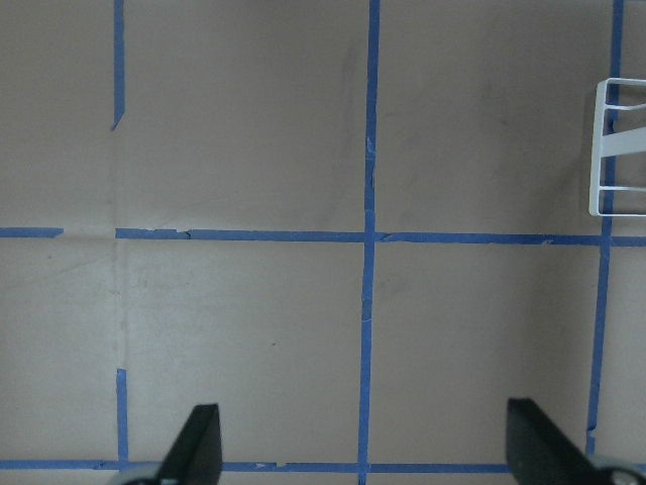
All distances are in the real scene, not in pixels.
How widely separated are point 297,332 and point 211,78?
26.2 centimetres

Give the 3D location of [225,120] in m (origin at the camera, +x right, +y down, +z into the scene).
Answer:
(-0.096, -0.117, 0.453)

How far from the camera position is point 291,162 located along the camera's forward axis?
0.457 m

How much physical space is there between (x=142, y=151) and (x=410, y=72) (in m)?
0.269

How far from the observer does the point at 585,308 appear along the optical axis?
47.4cm

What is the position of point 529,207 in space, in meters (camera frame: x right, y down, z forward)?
(0.202, -0.035, 0.465)

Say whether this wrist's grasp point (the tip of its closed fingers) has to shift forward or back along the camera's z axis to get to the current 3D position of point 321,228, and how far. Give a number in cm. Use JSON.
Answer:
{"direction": "forward", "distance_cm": 30.3}

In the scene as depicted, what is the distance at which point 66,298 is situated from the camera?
0.465 m

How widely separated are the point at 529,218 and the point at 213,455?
413 millimetres

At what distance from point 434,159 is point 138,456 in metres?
0.423

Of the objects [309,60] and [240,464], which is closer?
[309,60]

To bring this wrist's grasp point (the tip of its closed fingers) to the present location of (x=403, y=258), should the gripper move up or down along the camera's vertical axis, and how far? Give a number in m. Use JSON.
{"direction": "up", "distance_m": 0.042}

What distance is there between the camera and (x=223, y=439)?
0.480 meters

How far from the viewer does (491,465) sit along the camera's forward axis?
19.16 inches

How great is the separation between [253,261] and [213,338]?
8.9cm

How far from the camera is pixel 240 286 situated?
467 millimetres

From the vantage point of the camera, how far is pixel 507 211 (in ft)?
1.524

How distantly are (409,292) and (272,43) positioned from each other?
0.275m

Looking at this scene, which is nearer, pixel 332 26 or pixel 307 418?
pixel 332 26

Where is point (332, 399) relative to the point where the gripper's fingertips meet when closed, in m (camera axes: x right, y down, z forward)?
(-0.004, 0.102, 0.318)

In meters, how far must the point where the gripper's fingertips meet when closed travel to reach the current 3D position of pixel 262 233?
0.318

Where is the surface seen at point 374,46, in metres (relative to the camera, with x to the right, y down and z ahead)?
(0.048, -0.187, 0.449)

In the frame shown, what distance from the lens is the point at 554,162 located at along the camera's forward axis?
46.1 cm

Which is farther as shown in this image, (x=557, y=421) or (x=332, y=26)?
(x=557, y=421)

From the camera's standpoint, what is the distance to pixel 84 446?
1.568 ft
